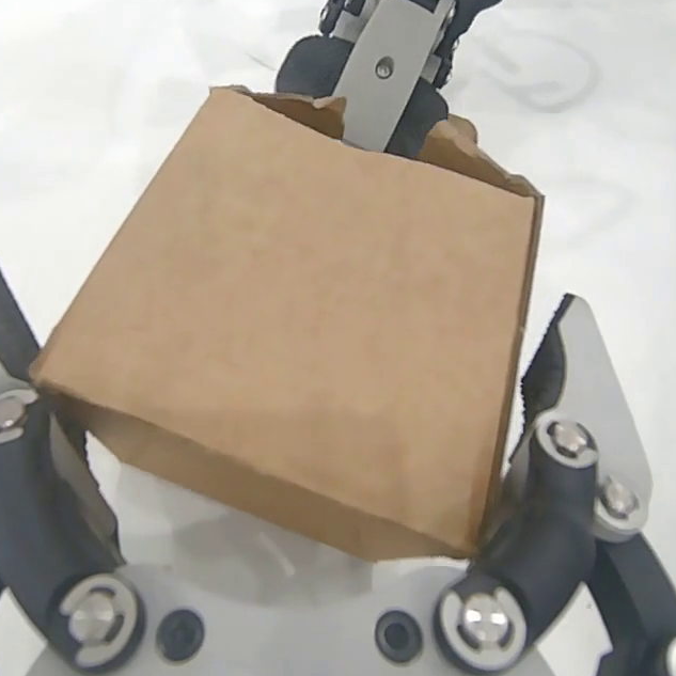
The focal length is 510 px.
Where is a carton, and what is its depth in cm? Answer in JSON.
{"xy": [308, 344], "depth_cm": 8.9}
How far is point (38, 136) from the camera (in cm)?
21.2
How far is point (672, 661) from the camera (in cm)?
6.0
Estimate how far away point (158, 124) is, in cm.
22.1
